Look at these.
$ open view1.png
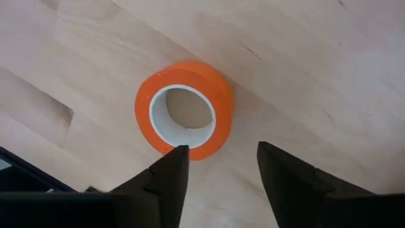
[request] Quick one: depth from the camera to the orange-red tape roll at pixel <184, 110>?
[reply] 15 cm
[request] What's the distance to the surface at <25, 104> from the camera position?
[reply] 18 cm
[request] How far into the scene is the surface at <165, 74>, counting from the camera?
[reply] 11 cm
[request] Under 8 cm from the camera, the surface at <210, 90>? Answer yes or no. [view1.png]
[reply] no
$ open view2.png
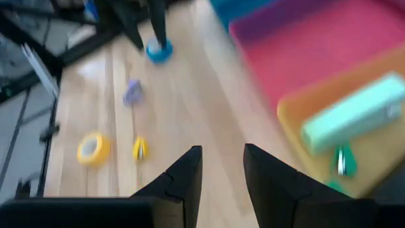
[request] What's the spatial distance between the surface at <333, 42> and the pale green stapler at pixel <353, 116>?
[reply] 17 cm
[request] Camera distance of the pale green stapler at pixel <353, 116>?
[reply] 23 cm
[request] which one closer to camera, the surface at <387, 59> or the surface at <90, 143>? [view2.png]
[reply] the surface at <387, 59>
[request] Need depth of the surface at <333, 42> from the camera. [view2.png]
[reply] 34 cm
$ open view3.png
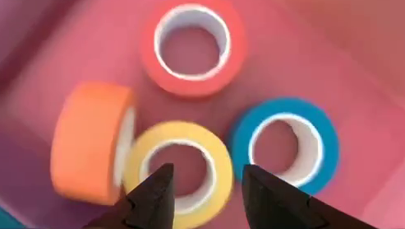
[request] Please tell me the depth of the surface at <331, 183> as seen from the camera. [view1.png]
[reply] 6 cm
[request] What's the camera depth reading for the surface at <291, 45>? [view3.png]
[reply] 18 cm
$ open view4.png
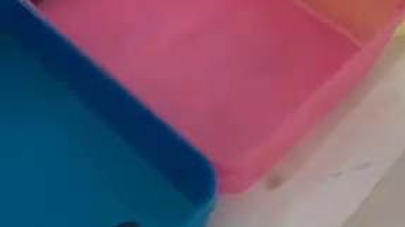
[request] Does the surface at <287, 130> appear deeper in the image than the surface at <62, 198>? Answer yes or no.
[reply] no
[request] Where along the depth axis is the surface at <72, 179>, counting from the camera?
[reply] 31 cm
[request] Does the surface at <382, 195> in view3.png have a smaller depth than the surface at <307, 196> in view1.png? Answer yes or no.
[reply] no
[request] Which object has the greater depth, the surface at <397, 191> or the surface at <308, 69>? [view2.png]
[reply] the surface at <308, 69>
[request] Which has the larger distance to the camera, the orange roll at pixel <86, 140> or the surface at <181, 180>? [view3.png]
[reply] the surface at <181, 180>
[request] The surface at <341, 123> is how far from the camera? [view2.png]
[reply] 24 cm
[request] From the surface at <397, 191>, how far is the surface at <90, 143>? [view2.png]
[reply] 45 cm
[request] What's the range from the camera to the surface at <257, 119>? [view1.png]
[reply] 14 cm
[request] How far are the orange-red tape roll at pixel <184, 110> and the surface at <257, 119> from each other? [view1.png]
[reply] 5 cm
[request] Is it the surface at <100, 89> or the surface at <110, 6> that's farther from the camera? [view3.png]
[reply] the surface at <110, 6>
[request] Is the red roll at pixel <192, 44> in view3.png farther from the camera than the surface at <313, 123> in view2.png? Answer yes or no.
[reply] no
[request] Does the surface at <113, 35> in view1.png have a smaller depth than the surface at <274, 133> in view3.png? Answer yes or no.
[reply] yes
